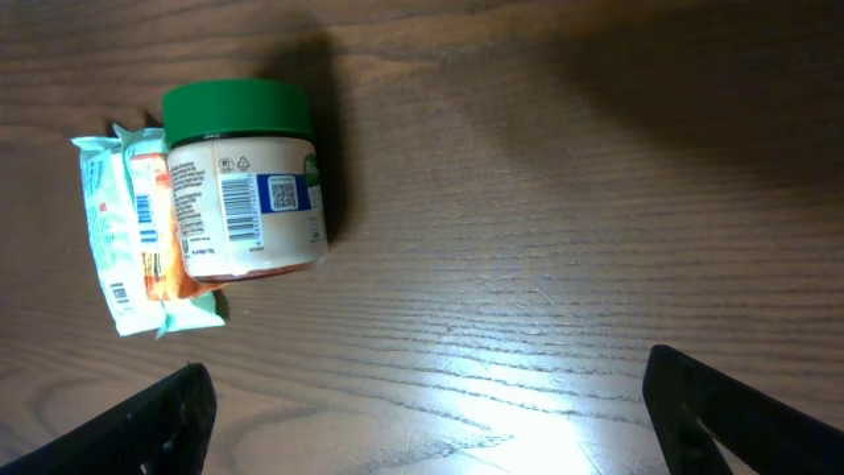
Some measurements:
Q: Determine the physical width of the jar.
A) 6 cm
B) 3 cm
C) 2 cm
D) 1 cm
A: A) 6 cm
